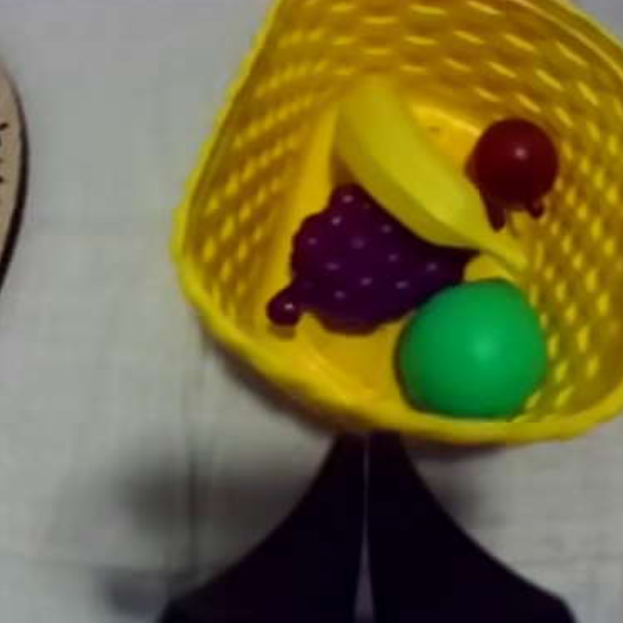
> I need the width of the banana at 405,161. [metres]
Something like 0.033 metres.
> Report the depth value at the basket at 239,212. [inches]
10.3 inches.
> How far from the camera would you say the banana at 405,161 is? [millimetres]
262 millimetres from the camera.
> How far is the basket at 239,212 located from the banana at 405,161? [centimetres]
roughly 7.1 centimetres
